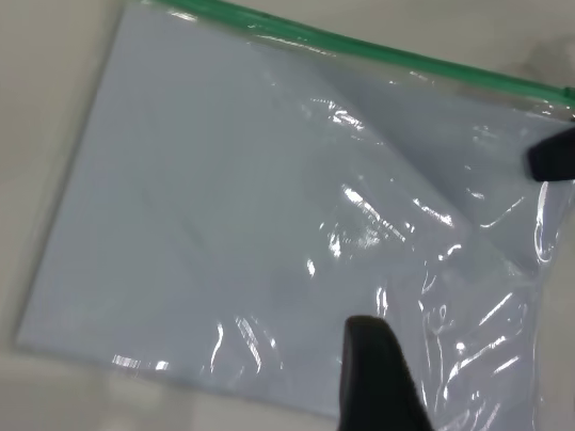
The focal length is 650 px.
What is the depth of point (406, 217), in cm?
40.4
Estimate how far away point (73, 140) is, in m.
0.38
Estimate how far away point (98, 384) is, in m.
0.34
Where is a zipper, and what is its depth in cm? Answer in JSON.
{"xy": [320, 34], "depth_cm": 42.1}
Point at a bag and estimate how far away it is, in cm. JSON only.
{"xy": [245, 208], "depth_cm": 38.9}
